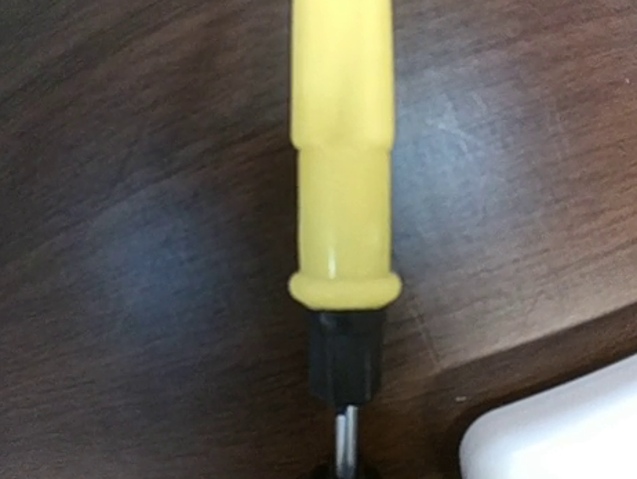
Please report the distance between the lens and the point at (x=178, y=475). About 3.8in.
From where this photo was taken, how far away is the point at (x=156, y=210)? About 3.6in.
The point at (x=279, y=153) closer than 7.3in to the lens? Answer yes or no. Yes.
